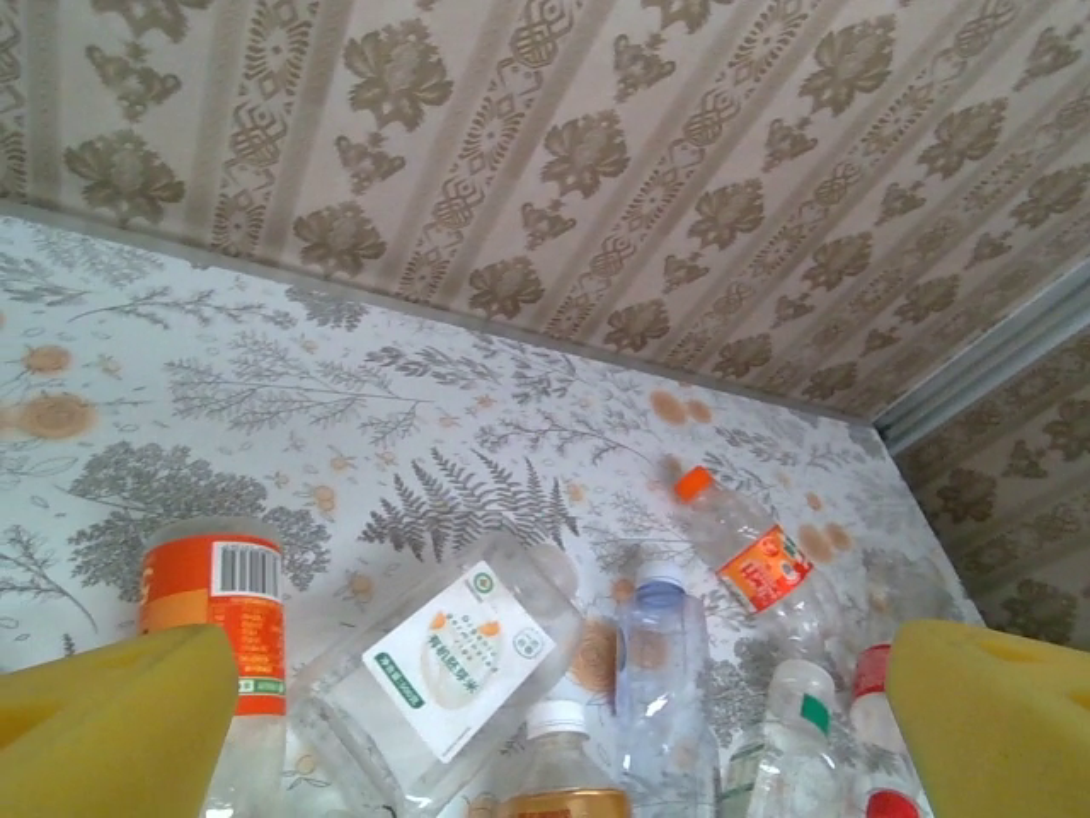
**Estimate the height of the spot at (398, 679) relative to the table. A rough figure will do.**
Relative to the table, the height of the spot at (398, 679) is 2 in.

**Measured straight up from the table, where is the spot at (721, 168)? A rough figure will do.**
Measured up from the table, the spot at (721, 168) is at 7 in.

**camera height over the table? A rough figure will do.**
The camera is 14 in above the table.

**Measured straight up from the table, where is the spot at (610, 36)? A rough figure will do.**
Measured up from the table, the spot at (610, 36) is at 9 in.

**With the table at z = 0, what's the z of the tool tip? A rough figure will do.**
The fingertips are 11 in off the table.

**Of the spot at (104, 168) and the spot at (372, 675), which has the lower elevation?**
The one that's lower is the spot at (104, 168).

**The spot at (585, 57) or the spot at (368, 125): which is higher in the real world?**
Of the spot at (585, 57) and the spot at (368, 125), the spot at (585, 57) is higher.

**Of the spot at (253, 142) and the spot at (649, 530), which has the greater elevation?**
The one that's higher is the spot at (253, 142).

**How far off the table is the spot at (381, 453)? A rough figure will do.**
Relative to the table, the height of the spot at (381, 453) is 0 in.

